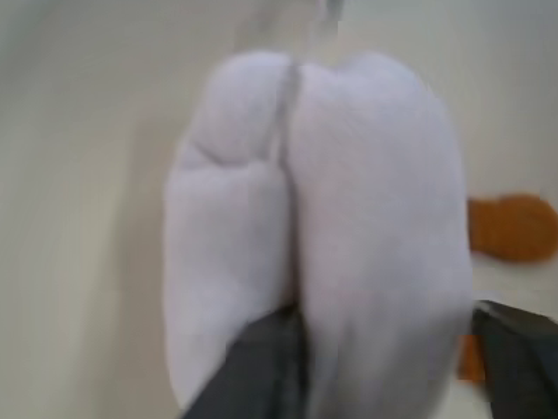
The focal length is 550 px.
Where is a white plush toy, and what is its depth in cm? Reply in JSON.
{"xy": [363, 187], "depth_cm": 8.4}
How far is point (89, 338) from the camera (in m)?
0.120
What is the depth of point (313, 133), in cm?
8.8
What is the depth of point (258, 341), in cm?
8.0
